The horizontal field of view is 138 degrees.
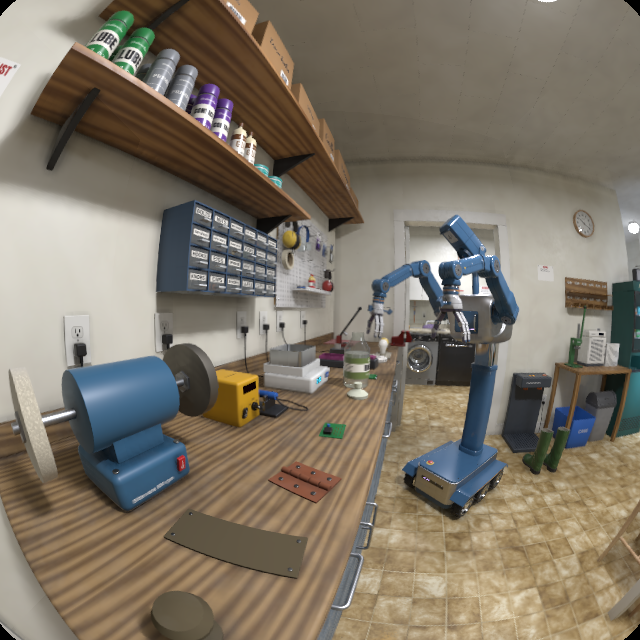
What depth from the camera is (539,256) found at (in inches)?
75.34

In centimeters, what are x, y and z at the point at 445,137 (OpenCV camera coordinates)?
(110.9, -161.3, 178.3)

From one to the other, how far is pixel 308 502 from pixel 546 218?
9.964 ft

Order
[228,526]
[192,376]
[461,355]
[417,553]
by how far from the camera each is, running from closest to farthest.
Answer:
[228,526]
[192,376]
[417,553]
[461,355]

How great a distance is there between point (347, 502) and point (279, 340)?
118.2cm

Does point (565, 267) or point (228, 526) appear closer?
point (228, 526)

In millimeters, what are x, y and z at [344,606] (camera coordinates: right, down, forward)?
(35, 411, 220)

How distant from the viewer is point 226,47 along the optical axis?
0.48 metres

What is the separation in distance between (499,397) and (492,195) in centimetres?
196.7

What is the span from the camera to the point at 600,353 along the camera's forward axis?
150.1 centimetres

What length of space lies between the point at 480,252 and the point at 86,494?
1.73 meters

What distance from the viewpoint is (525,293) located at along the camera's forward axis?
198.7 centimetres

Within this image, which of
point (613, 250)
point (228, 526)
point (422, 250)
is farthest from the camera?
point (422, 250)

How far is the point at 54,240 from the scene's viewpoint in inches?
14.00

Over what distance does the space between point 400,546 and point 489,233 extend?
4920mm

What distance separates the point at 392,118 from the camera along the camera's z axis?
5.437ft

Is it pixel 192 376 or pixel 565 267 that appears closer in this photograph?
pixel 192 376

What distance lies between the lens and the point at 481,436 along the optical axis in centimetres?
137.4

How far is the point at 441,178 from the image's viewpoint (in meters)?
2.19

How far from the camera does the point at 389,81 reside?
1.24 m

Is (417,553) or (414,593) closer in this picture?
(414,593)

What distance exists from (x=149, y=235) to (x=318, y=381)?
745 mm

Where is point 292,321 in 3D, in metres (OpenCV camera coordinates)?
(-0.171, 0.009, 1.650)
